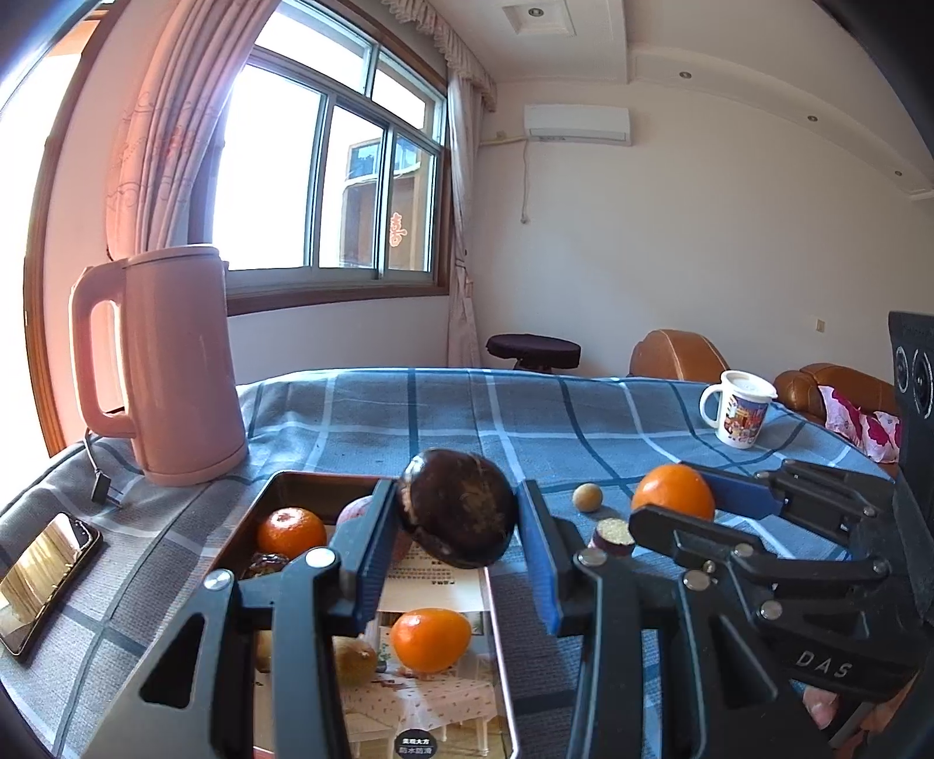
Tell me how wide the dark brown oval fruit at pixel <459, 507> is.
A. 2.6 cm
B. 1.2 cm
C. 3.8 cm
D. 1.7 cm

C

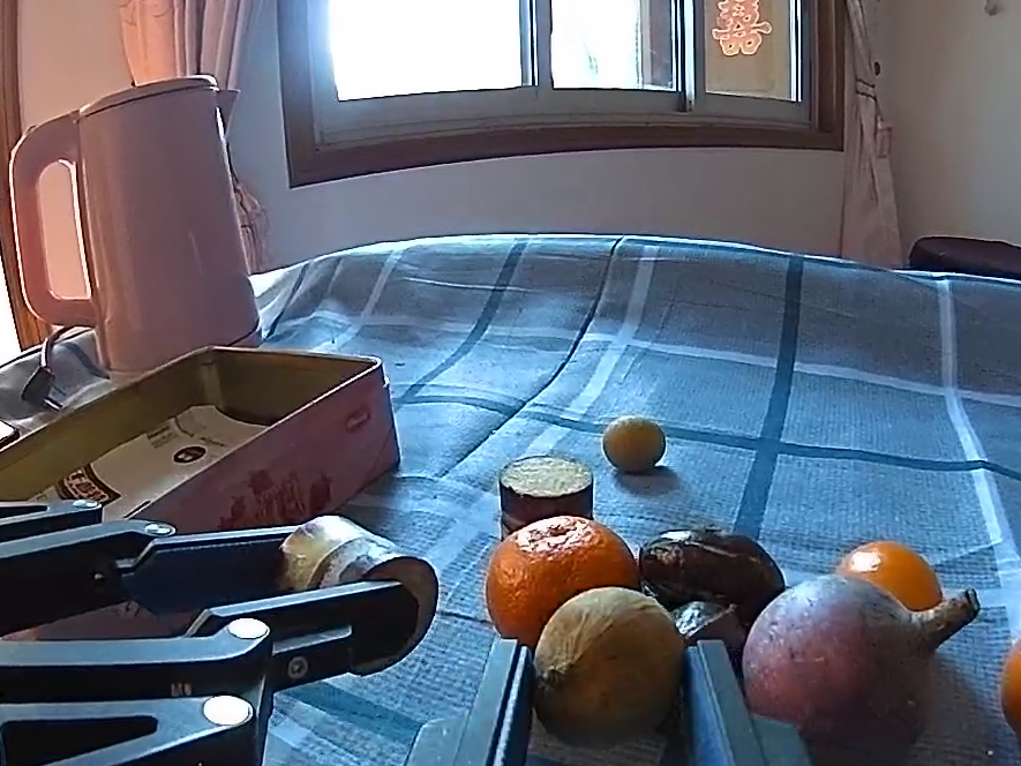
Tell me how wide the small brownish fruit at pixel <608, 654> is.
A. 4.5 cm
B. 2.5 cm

B

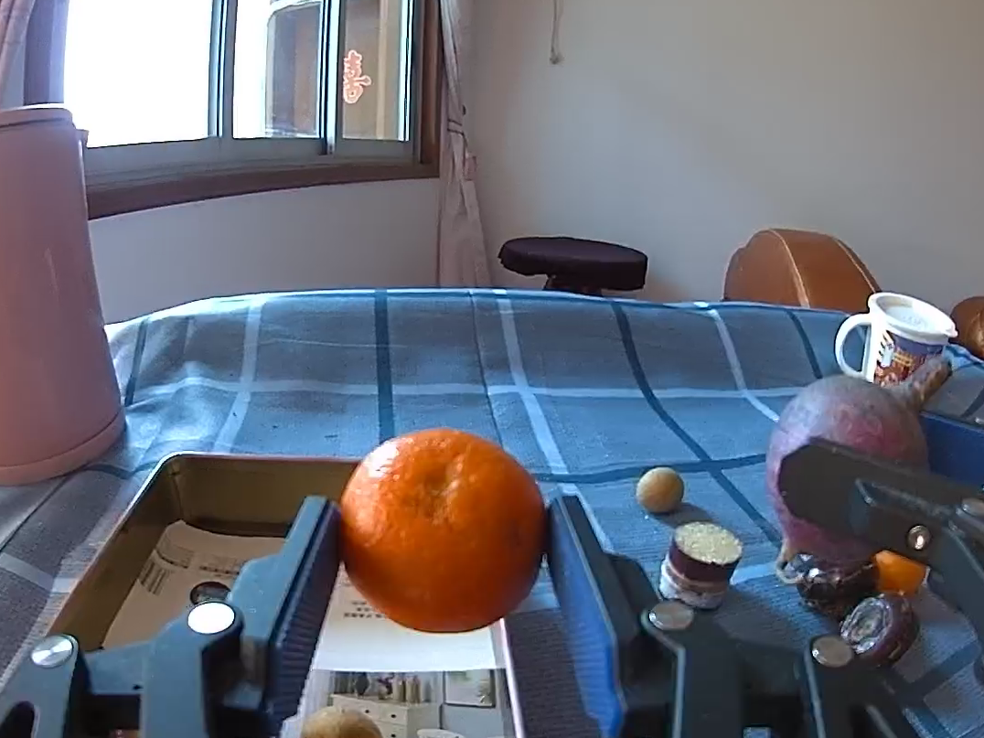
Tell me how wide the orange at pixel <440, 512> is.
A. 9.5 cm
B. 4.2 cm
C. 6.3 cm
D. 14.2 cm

B

